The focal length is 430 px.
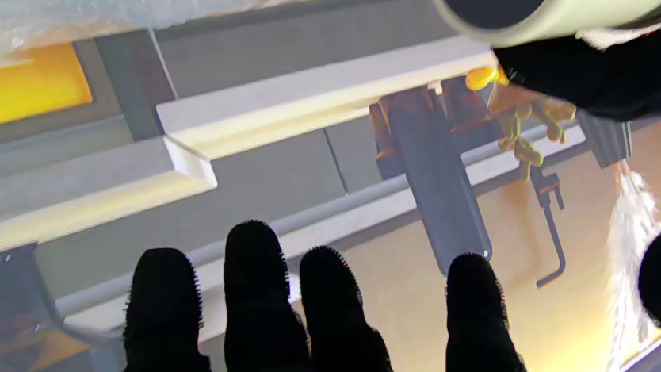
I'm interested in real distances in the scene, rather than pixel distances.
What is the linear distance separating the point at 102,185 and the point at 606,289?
2.264 feet

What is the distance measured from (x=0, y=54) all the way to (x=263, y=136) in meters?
0.251

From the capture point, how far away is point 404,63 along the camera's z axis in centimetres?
57.6

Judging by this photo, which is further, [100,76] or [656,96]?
[100,76]

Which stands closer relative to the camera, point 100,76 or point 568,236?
point 100,76

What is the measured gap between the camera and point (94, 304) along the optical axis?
0.438 m

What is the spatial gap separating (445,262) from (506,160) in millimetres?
173

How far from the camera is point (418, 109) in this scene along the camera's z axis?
0.564 metres

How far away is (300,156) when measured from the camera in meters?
0.518

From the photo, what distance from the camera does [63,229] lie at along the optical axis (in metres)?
0.441

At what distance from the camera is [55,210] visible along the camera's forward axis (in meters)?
0.442

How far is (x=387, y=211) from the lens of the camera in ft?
1.755

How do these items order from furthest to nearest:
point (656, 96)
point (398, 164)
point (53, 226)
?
point (398, 164) > point (53, 226) > point (656, 96)

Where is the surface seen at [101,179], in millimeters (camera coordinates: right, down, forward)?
(-228, -5, 457)

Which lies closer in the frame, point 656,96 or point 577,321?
point 656,96

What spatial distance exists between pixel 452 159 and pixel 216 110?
0.300 meters

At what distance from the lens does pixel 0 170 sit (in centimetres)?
43.6

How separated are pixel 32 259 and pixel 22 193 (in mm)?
63

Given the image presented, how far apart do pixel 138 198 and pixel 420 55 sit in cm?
38.9

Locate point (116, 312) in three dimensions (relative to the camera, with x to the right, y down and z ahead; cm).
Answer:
(-21.0, 12.6, 44.1)

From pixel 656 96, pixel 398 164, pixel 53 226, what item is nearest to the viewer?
pixel 656 96

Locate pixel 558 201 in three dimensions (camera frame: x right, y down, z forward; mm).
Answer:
(338, 22, 612)

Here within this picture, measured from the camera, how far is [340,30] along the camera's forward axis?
1.832 ft
